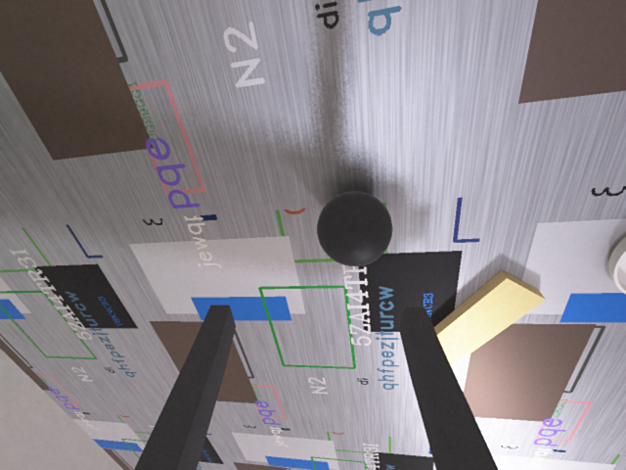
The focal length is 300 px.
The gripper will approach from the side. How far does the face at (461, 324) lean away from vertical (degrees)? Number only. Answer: 89
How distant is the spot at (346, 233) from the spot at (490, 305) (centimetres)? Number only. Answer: 12.5
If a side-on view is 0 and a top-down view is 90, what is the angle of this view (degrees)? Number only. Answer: 57
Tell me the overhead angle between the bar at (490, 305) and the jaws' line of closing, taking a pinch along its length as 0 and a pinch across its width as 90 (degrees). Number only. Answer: 63
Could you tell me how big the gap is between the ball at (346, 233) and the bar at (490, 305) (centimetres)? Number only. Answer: 8.4
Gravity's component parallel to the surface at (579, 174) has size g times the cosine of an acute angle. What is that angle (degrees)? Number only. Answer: 90
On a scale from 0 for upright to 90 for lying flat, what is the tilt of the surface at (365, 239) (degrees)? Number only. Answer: 67
